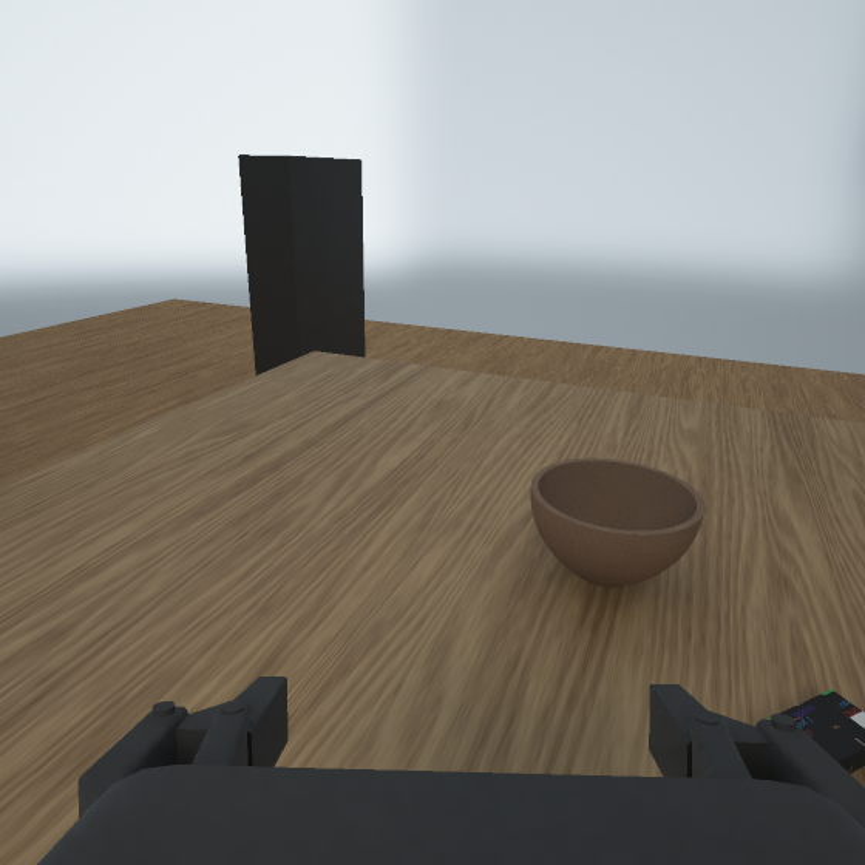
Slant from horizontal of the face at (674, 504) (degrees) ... 78°
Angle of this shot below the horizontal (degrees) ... 22°
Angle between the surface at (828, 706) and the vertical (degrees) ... 90°
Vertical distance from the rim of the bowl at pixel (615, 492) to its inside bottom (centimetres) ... 6 centimeters
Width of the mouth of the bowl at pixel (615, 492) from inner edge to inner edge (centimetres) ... 11 centimeters
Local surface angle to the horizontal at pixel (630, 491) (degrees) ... 73°
